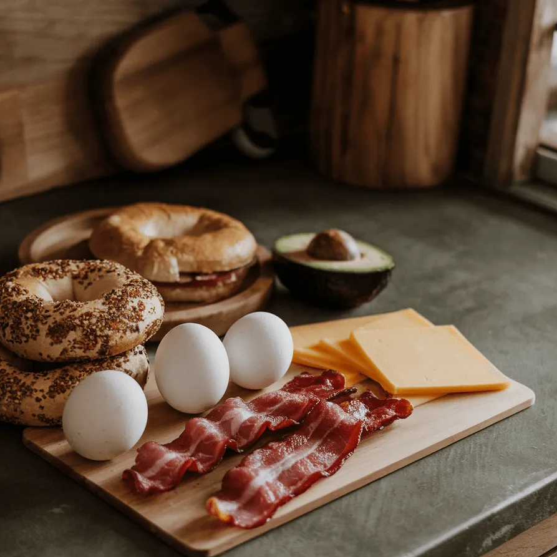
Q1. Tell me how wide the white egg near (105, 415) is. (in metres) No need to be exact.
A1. ~0.05m.

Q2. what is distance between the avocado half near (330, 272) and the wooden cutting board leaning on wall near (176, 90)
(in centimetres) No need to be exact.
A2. ~32cm.

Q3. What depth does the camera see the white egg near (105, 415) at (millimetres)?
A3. ~752mm.

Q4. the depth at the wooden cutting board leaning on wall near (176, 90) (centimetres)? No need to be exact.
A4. ~118cm.

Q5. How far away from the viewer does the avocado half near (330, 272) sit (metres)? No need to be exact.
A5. ~0.94m.

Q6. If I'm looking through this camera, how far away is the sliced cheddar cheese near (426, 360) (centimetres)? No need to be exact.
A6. ~87cm.

